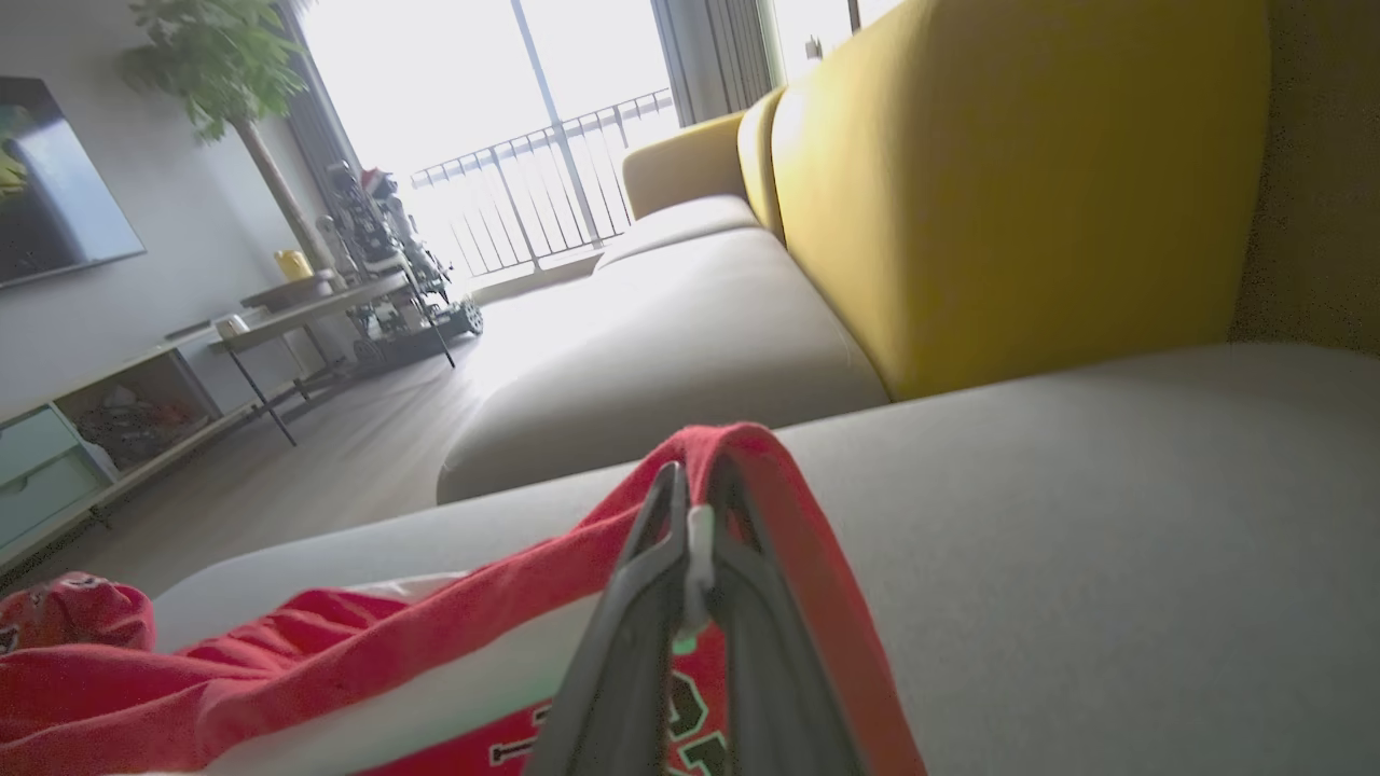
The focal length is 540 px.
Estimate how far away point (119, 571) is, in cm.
149.2
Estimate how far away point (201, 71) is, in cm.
241.5
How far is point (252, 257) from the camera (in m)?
2.742
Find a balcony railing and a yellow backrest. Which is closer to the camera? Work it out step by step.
Balcony railing: at (520, 203), depth ≈ 348.7 cm
Yellow backrest: at (1018, 141), depth ≈ 40.7 cm
Comparison: 40.7 < 348.7
Closer: yellow backrest
